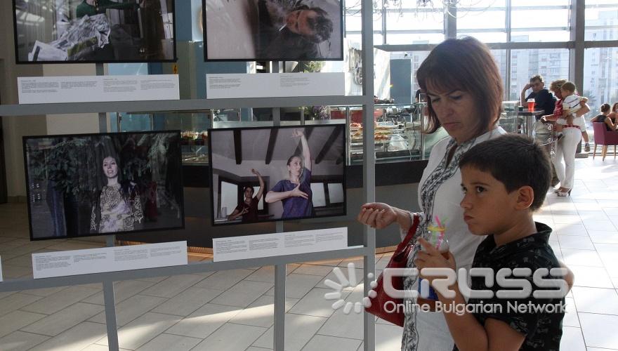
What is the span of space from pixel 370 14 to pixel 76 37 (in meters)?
1.09

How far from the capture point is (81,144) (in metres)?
1.94

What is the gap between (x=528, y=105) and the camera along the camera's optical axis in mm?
8406

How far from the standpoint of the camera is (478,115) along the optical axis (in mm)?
1470

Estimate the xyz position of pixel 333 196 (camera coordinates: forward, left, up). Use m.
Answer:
(2.21, -0.10, -0.08)

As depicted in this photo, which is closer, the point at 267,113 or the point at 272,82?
the point at 272,82

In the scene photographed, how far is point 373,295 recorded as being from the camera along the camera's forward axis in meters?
1.75

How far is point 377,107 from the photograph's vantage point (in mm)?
5371

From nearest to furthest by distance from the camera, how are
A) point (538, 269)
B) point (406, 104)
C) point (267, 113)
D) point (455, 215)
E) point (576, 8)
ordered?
point (538, 269)
point (455, 215)
point (406, 104)
point (267, 113)
point (576, 8)

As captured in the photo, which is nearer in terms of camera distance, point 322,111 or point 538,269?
point 538,269

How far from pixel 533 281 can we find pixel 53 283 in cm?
157

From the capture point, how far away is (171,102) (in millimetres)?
1919

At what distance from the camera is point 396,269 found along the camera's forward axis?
1.63 meters

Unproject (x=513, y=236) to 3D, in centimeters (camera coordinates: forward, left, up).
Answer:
(130, -49, -14)

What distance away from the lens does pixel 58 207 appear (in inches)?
76.4

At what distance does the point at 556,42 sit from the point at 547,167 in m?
14.1

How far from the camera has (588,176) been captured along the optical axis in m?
10.5

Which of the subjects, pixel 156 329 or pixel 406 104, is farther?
pixel 406 104

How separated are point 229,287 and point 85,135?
9.53 ft

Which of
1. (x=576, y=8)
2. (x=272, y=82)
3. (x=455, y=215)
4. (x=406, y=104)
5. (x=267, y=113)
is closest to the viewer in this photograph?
(x=455, y=215)

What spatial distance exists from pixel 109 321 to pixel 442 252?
1314 millimetres

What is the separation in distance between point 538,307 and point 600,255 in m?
4.69

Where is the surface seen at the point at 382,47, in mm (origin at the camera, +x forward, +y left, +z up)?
(13773, -1852, 3234)
